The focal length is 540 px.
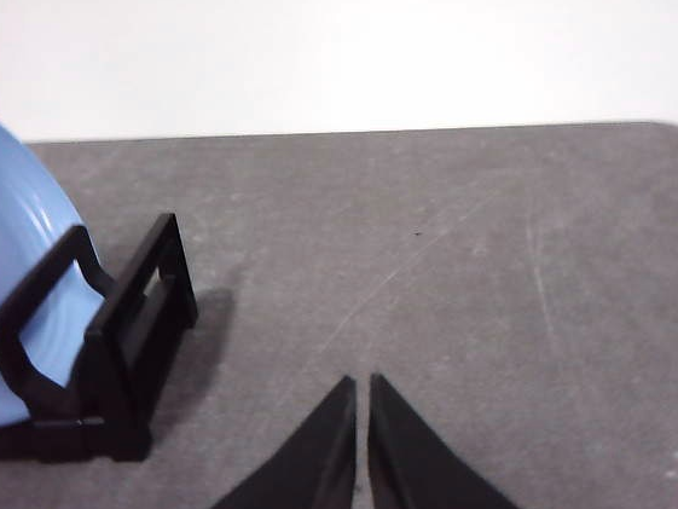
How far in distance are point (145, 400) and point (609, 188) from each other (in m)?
0.461

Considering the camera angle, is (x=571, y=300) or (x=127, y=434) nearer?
(x=127, y=434)

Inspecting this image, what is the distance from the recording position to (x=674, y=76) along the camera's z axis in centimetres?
65.4

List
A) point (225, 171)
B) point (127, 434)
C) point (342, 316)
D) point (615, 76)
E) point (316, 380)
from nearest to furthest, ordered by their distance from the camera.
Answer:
1. point (127, 434)
2. point (316, 380)
3. point (342, 316)
4. point (225, 171)
5. point (615, 76)

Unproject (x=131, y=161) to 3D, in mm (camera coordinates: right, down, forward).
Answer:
(-240, -108, 646)

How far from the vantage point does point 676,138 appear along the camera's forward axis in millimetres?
647

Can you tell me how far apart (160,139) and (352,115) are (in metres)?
0.250

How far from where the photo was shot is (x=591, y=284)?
0.383m

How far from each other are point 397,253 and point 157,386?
211 millimetres

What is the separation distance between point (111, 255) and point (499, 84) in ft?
1.597

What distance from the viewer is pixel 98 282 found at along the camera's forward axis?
34.4cm

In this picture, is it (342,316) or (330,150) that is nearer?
(342,316)

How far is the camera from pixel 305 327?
1.173ft

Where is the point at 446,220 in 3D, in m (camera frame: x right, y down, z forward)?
(0.096, -0.030, 0.482)

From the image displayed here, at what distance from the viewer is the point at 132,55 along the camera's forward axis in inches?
26.14

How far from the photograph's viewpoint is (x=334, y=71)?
0.668 meters

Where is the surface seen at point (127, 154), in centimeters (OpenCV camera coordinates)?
(-25.5, -12.1, 67.3)

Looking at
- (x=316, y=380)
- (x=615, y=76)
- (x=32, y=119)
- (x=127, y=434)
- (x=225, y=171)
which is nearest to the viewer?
(x=127, y=434)

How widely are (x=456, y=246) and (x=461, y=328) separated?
110mm

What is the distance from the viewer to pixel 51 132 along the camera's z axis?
2.352 ft

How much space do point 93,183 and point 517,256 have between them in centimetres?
44.1

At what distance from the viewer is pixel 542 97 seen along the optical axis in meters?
0.674

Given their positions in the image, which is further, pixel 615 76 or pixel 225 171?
pixel 615 76
